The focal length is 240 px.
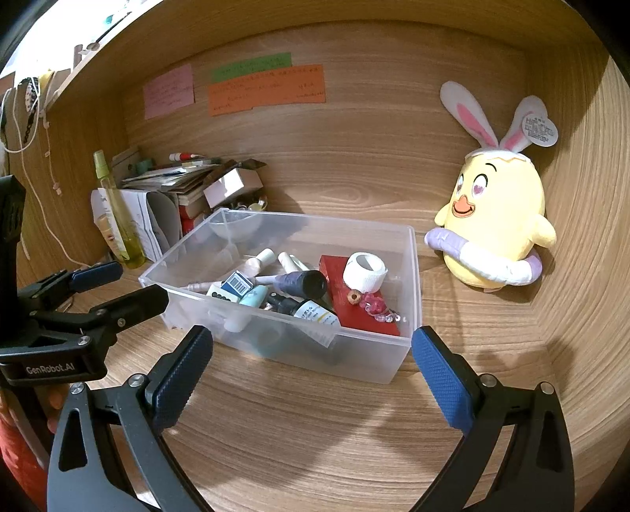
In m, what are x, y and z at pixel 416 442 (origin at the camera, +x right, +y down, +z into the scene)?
(0.084, 0.142, 0.139)

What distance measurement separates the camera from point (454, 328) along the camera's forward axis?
0.226 metres

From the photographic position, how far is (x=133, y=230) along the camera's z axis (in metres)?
0.344

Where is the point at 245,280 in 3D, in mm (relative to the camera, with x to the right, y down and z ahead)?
(-74, 21, 269)

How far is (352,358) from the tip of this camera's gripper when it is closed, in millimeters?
65

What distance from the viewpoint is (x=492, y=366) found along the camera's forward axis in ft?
0.584

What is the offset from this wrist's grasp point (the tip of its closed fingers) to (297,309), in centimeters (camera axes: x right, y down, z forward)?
(-1.3, 0.6, 8.4)

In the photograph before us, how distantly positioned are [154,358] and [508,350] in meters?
0.389

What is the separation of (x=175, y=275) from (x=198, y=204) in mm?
161

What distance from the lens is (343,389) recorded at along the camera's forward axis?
7.44 inches

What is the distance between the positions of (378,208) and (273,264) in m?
0.192

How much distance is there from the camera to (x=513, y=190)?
0.595ft

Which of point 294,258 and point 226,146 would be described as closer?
point 294,258

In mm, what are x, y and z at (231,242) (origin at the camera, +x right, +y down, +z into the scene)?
(-117, -30, 349)

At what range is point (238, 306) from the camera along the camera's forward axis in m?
0.175

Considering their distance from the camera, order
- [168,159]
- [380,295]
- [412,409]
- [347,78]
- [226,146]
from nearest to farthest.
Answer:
[412,409], [380,295], [347,78], [226,146], [168,159]

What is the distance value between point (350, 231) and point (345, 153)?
14.4 cm

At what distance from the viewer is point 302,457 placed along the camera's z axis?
14.0cm

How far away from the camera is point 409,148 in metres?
0.313

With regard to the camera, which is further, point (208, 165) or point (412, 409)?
point (208, 165)

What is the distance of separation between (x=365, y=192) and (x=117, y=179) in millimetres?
468

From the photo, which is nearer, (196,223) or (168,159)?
(196,223)

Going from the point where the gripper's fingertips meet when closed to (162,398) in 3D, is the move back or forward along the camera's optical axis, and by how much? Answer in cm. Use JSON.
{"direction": "back", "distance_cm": 7.3}

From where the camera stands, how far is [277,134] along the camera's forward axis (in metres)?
0.351

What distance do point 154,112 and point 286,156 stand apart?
0.318m

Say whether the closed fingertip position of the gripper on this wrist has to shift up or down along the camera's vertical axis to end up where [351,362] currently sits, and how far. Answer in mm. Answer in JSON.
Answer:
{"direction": "down", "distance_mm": 42}

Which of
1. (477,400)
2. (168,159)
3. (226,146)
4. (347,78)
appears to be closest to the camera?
(477,400)
